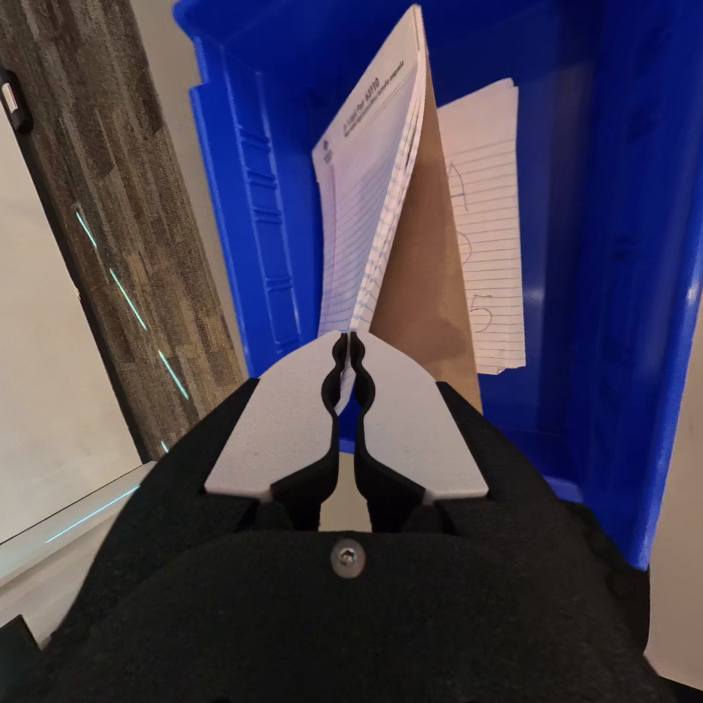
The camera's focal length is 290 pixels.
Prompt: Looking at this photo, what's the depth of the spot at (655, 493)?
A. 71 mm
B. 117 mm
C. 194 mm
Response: B. 117 mm

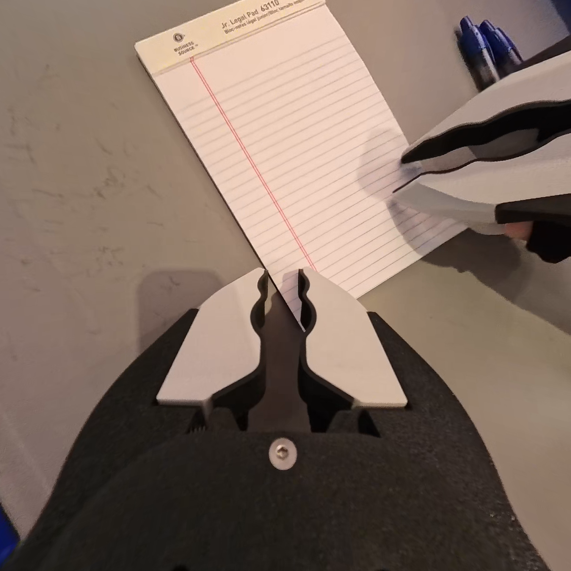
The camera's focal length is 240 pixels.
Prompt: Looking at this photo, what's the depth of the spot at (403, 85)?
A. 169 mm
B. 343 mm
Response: A. 169 mm

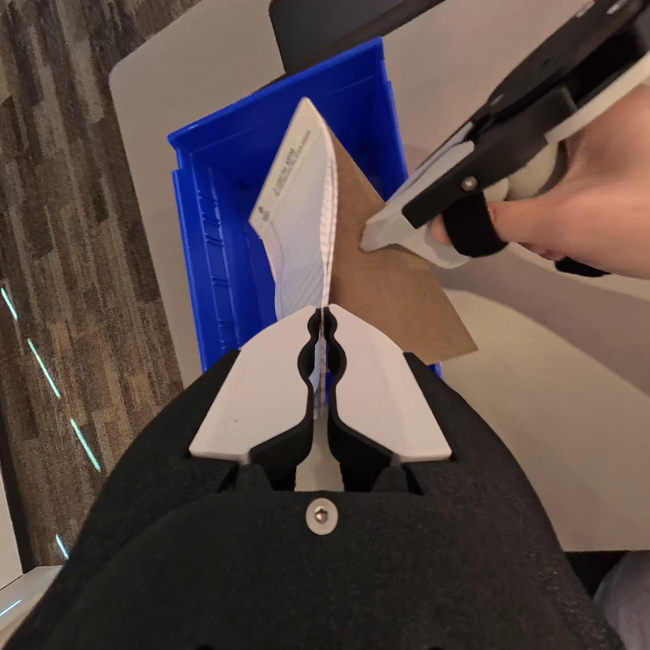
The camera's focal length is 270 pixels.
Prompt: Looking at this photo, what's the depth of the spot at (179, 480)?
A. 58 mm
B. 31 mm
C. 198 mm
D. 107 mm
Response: A. 58 mm

